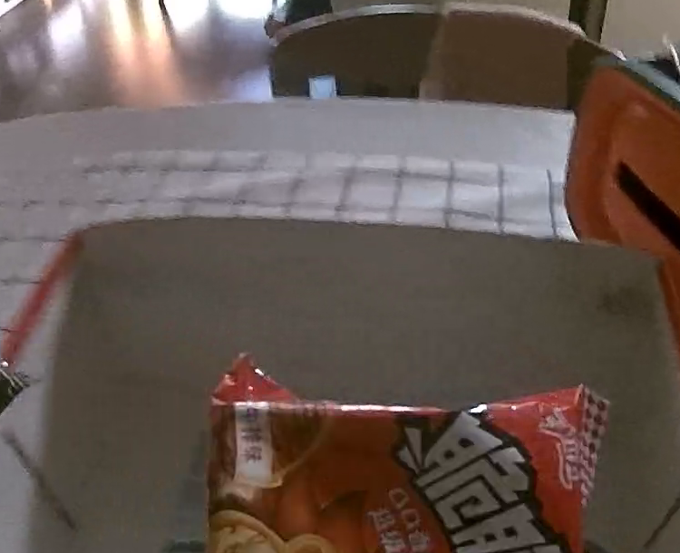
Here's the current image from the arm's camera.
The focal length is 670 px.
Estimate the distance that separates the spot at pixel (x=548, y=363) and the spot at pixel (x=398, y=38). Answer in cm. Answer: Straight line: 54.2 centimeters.
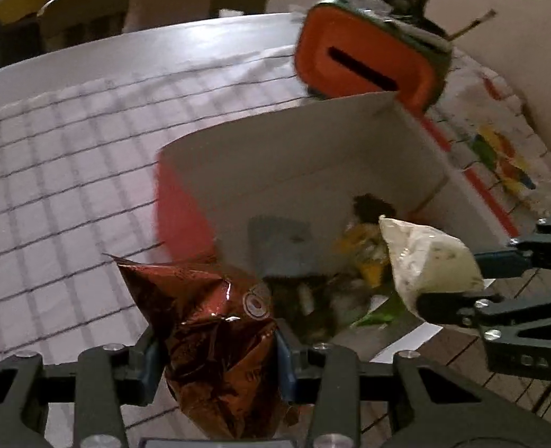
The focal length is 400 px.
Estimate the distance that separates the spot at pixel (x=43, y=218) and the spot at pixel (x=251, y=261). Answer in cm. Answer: Straight line: 20.6 centimeters.
